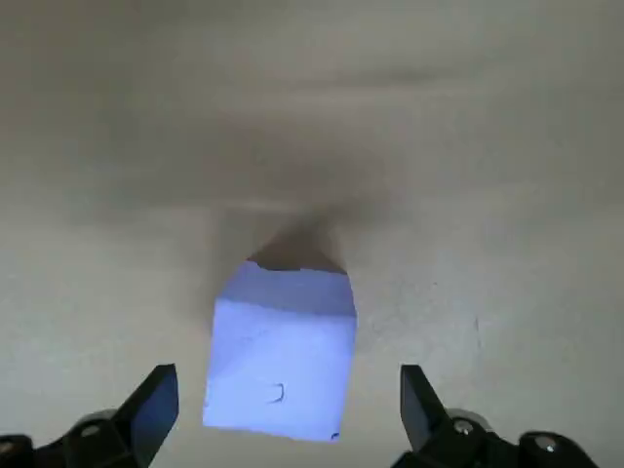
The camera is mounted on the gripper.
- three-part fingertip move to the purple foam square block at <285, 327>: Left by 2 millimetres, then up by 21 millimetres, then back by 8 millimetres.
